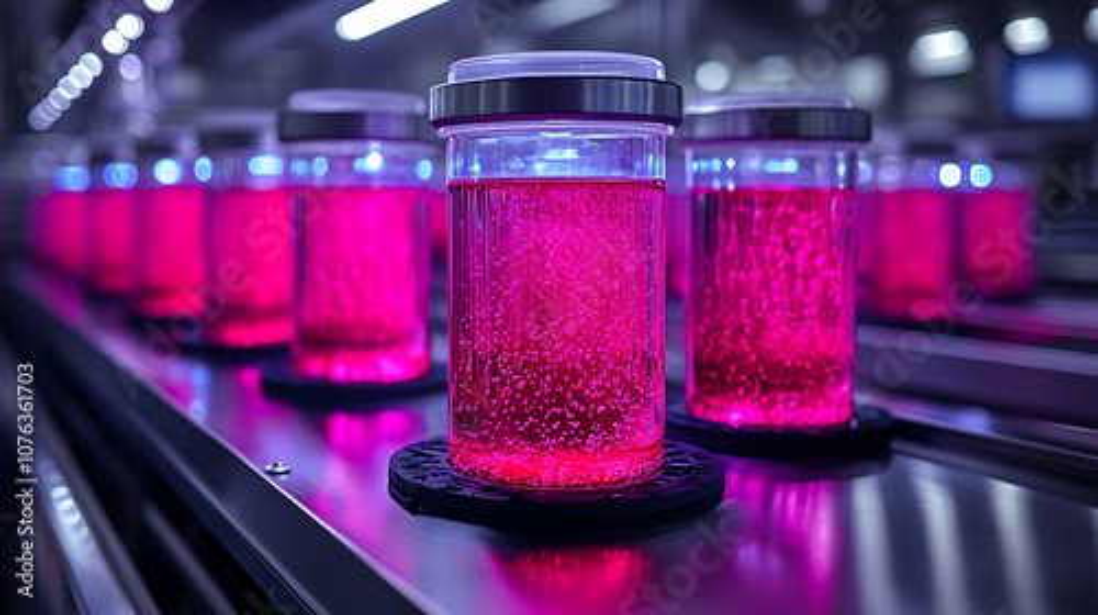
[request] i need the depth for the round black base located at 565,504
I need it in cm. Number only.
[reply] 59
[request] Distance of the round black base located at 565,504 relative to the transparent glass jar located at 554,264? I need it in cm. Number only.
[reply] 9
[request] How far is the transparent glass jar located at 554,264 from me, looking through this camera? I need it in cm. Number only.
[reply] 62
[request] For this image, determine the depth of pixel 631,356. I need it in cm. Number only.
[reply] 64
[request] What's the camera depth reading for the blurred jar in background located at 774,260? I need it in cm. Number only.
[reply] 73
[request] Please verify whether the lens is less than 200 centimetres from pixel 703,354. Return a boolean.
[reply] true
